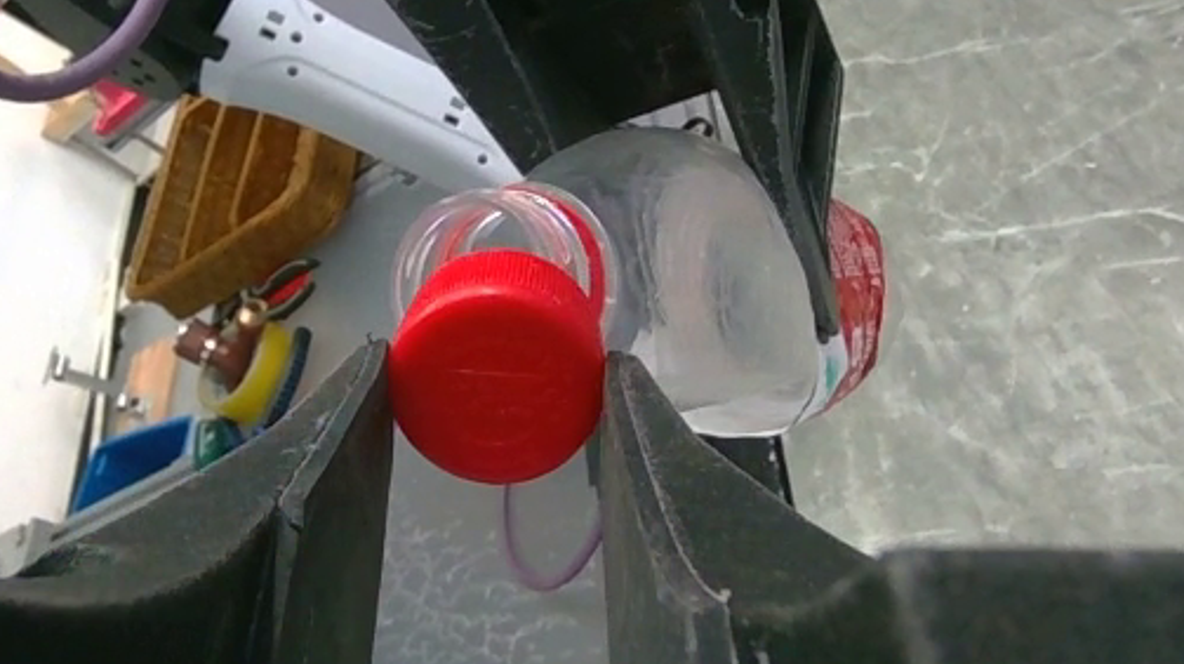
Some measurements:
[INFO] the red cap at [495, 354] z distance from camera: 14.0 centimeters.
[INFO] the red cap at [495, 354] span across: 2.9 centimeters.
